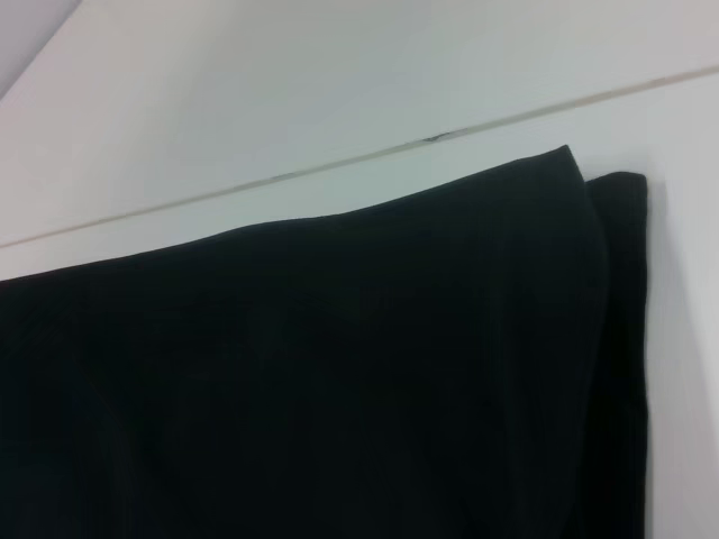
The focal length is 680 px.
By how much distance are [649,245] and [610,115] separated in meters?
0.090

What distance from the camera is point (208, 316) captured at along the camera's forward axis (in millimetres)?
394

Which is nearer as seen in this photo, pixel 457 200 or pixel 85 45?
pixel 457 200

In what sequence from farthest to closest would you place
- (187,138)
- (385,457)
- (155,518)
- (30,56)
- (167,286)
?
(30,56) > (187,138) > (167,286) > (155,518) > (385,457)

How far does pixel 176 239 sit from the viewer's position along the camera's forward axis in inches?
18.52

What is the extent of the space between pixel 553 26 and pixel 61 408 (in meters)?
0.372

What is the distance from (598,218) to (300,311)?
0.152 metres

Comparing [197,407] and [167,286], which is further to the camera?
[167,286]

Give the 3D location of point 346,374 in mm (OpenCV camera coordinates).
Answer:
(-9, 47, 313)

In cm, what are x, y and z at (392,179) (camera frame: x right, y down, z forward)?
(1.6, -5.4, 39.5)

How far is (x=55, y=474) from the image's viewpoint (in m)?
0.375

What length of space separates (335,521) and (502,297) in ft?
0.381

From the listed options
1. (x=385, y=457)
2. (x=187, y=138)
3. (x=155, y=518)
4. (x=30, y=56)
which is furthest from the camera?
(x=30, y=56)

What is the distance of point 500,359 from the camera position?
275mm

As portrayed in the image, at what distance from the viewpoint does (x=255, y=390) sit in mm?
339

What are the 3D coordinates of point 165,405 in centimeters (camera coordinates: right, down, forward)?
(-10.7, 7.1, 36.5)

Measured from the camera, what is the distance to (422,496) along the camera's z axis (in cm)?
26.1

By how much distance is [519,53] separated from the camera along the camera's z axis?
1.353ft

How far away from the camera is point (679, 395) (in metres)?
0.237

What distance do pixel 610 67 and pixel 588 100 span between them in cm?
2.5

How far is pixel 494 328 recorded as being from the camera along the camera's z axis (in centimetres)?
28.6

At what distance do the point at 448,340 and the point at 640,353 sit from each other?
0.079 m

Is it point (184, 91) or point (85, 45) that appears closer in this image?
point (184, 91)
